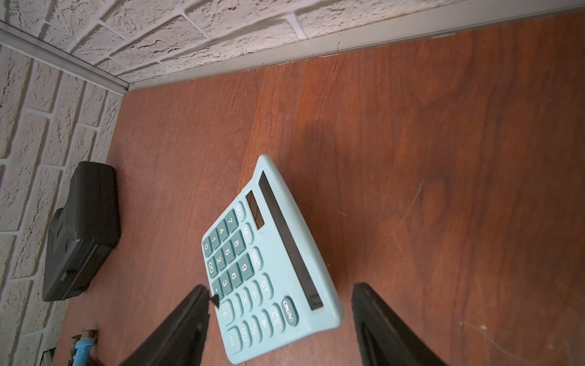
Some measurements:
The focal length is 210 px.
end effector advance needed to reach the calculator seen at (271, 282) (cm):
2.9
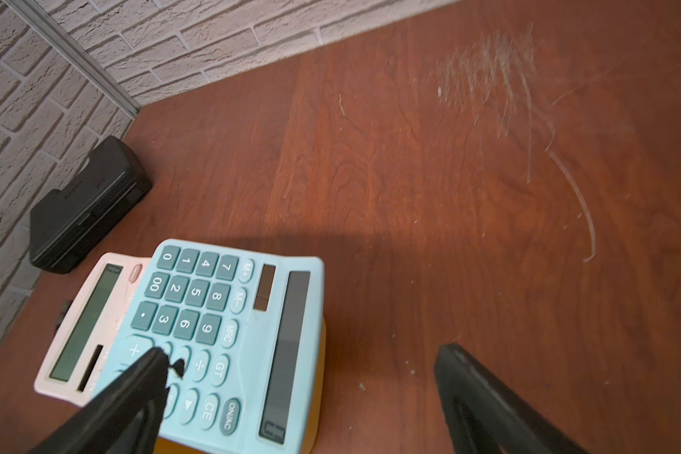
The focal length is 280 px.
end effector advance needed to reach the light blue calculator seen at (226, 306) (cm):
9.0
